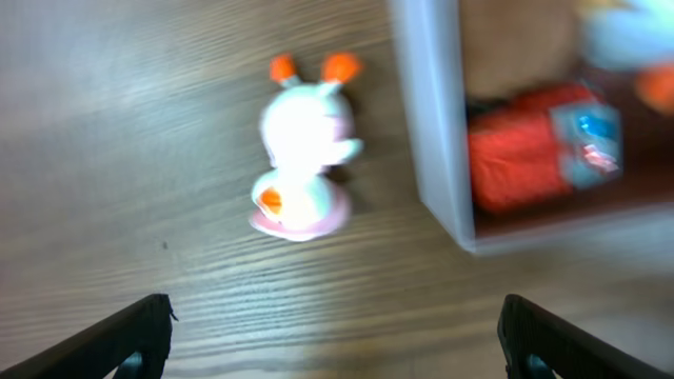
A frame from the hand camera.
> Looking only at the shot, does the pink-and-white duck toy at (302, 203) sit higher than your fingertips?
yes
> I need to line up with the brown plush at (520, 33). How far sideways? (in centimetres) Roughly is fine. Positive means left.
-9
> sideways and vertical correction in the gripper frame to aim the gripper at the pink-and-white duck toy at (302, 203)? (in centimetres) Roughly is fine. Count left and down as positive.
(2, 3)
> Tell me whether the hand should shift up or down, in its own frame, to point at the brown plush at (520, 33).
up
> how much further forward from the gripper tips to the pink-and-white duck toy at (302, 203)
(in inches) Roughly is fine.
5
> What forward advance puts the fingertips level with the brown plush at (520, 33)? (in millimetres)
106
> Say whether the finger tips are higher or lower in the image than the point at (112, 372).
higher
